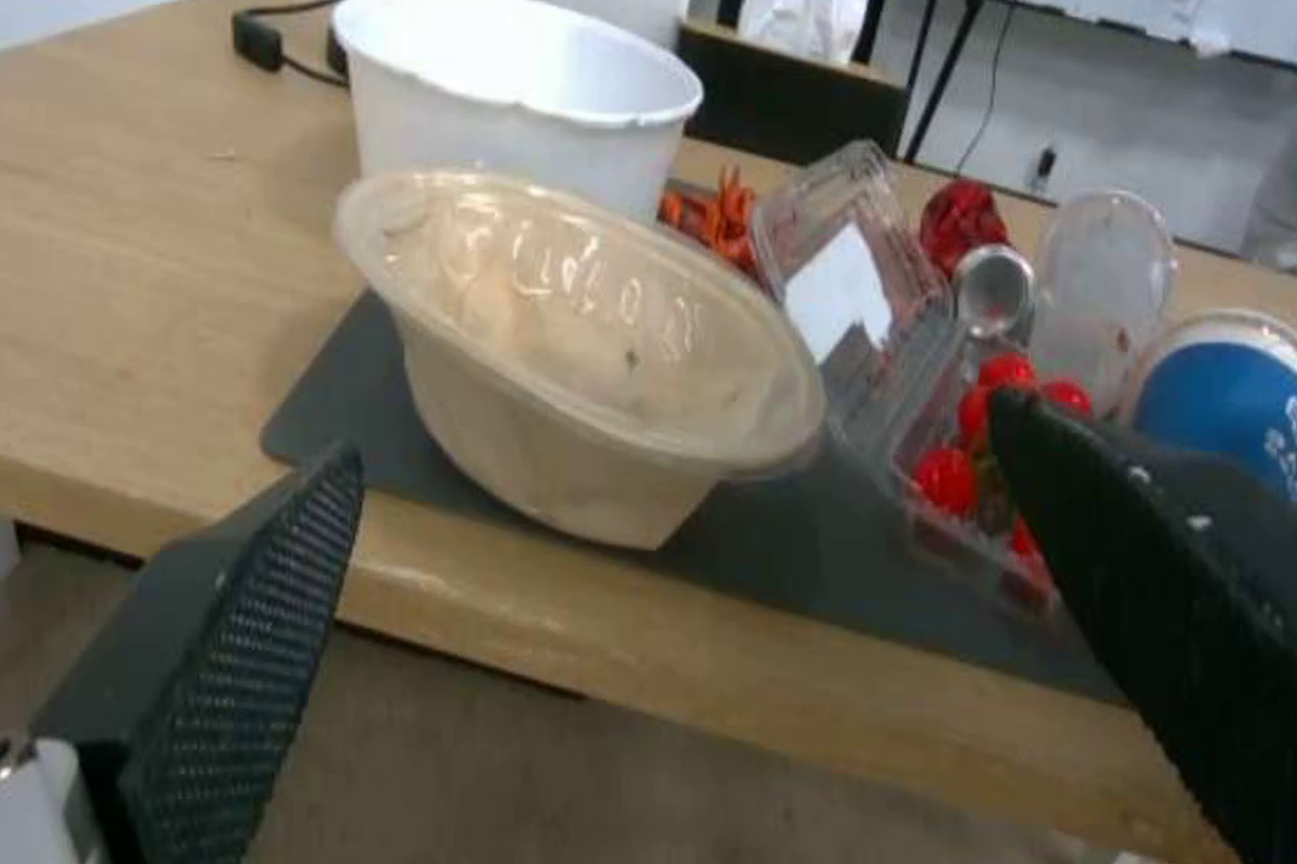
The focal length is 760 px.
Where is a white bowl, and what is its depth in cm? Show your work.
Position in the image: (588, 118)
Opposite edges: (350, 70), (683, 125)
Size in pixels = sqrt((683 - 350)^2 + (125 - 70)^2) = 338 px
True size ≈ 17.5 cm
Distance from the camera = focal length * true size / size in pixels = 760 * 17.5 / 338 = 39.3 cm
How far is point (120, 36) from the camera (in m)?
0.60
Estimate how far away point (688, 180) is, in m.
0.63
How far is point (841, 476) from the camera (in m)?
0.35
